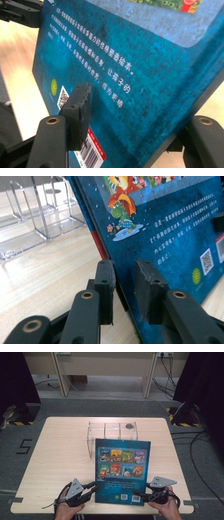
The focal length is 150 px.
In this image, the depth of the barcode at 92,155 is roughly 0.092 metres.
The Euclidean distance from the spot at 12,103 to the spot at 172,12 measures 0.224 metres.
The barcode at 92,155 lies at a distance from the spot at 94,120 of about 0.022 metres.
A straight line from the spot at 197,129 to the spot at 29,57 would be 0.289 metres long.
In this image, the depth of the spot at 172,12 is roughly 0.058 metres.
Of the two, the spot at 12,103 and the spot at 137,85, the one nearest the camera is the spot at 137,85.
